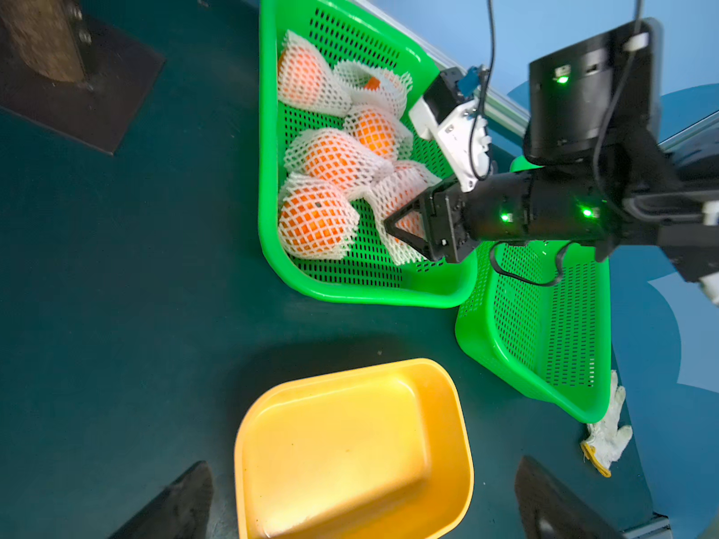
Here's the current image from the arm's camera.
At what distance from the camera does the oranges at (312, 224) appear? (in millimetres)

312 millimetres from the camera.

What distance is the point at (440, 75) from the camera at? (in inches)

Its depth is about 10.2 inches.

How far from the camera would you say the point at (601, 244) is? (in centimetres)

I'd say 20.6 centimetres.

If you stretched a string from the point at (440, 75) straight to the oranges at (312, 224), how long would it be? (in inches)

Looks like 6.6 inches.

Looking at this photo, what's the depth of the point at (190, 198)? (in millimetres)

The point at (190, 198) sits about 332 millimetres away.

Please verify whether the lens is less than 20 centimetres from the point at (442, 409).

No

